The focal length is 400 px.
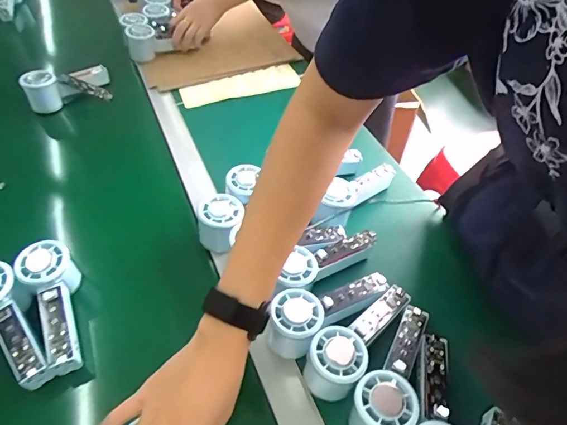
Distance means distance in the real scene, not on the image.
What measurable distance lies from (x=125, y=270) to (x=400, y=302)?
78.8 centimetres

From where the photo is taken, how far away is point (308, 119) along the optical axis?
1.072 feet

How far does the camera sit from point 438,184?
1128 mm

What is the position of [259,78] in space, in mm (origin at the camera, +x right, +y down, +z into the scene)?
(-48, -272, 813)

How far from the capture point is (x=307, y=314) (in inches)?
16.20

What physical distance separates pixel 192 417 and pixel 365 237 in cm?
29.2

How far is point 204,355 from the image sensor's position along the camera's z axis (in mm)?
329

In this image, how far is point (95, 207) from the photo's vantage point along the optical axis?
0.893 meters

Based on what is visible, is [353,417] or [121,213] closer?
[353,417]

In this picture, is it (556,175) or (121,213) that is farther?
(121,213)

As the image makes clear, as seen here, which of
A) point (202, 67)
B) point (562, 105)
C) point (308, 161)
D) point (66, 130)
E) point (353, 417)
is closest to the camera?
point (562, 105)

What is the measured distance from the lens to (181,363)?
0.333 m

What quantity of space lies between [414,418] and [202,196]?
788mm

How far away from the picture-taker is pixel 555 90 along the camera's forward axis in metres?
0.185

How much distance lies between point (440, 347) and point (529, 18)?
0.336m

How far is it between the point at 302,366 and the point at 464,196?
0.263 meters

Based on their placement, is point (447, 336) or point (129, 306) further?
point (129, 306)

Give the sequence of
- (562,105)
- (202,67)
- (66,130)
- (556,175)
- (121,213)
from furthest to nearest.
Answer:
(121,213) > (202,67) > (66,130) > (556,175) > (562,105)

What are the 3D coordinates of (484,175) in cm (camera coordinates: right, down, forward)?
(21.3, -3.9, 42.3)

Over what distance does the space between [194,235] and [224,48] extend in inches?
19.91

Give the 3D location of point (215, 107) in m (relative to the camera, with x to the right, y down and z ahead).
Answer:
(-0.124, -0.191, 0.724)

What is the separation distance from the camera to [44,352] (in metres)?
0.416

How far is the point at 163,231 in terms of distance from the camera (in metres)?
1.050
